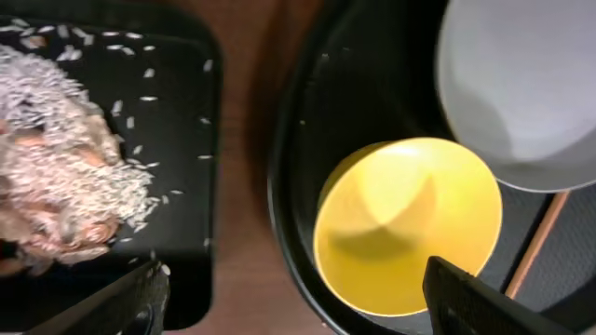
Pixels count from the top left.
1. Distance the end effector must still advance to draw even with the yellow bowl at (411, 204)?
4.8 in
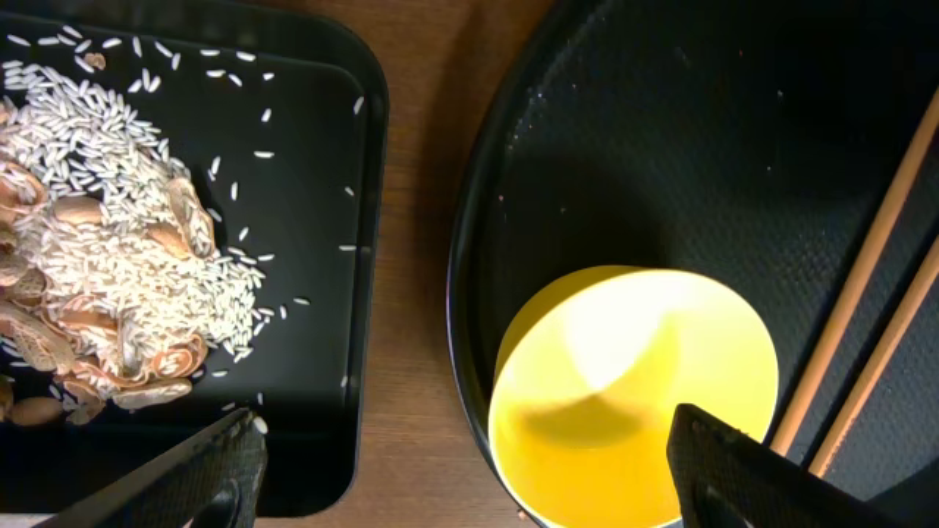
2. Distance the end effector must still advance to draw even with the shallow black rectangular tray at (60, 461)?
2.8 in
